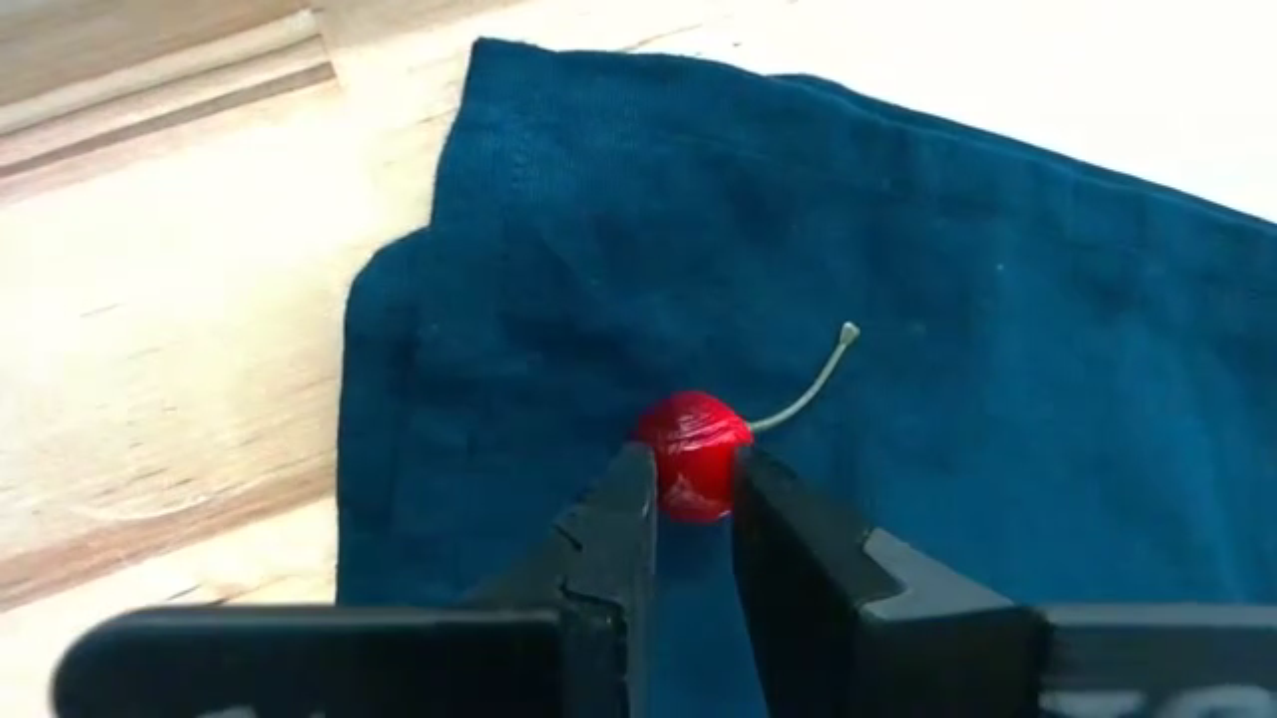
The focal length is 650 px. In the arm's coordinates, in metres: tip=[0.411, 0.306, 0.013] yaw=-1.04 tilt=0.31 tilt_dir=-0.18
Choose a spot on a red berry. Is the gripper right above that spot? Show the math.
Red berry: at (691, 453)
Spot straight below the gripper: (701, 477)
Gap right in the picture ~ -0.002 m
Gap up in the picture ~ 0.003 m
Picture right, in the arm's axes = (cos(yaw), sin(yaw)) = (cos(-1.04), sin(-1.04)) = (0.506, -0.862)
Picture up, in the arm's axes = (-sin(yaw), cos(yaw)) = (0.862, 0.506)
Move = gap right * picture right + gap up * picture up = -0.002 * (0.506, -0.862) + 0.003 * (0.862, 0.506) = (0.002, 0.003) m
Goal = tip + move = (0.411, 0.306) + (0.002, 0.003) = (0.413, 0.309) m
Distance to move = sqrt(0.002**2 + 0.003**2) = 0.004 m
Lined up (within 0.02 m)? 0.004 < 0.02, so yes
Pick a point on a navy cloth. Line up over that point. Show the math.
Navy cloth: at (1000, 300)
Spot straight below the gripper: (701, 477)
Gap right in the picture ~ 0.064 m
Gap up in the picture ~ 0.028 m
Picture right, in the arm's axes = (cos(yaw), sin(yaw)) = (cos(-1.04), sin(-1.04)) = (0.506, -0.862)
Picture up, in the arm's axes = (-sin(yaw), cos(yaw)) = (0.862, 0.506)
Move = gap right * picture right + gap up * picture up = 0.064 * (0.506, -0.862) + 0.028 * (0.862, 0.506) = (0.057, -0.041) m
Goal = tip + move = (0.411, 0.306) + (0.057, -0.041) = (0.468, 0.265) m
Distance to move = sqrt(0.057**2 + (-0.041)**2) = 0.070 m
Lined up before the move (within 0.02 m)? 0.070 >= 0.02, so no
